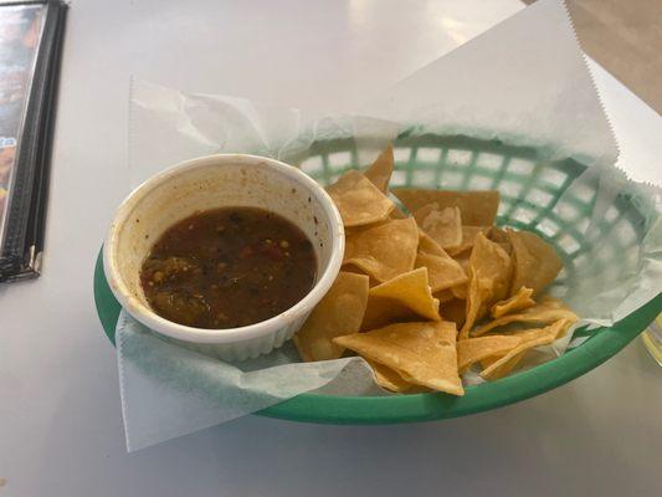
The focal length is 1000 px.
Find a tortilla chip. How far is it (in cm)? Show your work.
Pixel: (412, 353)
Endpoints: (335, 338), (456, 364)
Span in the image = √((456 − 335)² + (364 − 338)²) = 124 px
Actual span ≈ 4.2 cm
Depth = focal length × actual span / span in the image = 1000 × 4.2 / 124 = 33.9 cm
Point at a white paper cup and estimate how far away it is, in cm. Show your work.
Pixel: (215, 194)
Endpoints: (103, 254), (342, 226)
Span in the image = √((342 − 103)² + (254 − 226)²) = 241 px
Actual span ≈ 8.8 cm
Depth = focal length × actual span / span in the image = 1000 × 8.8 / 241 = 36.5 cm
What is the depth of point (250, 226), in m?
0.38
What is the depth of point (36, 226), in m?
0.41
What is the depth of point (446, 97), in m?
0.41
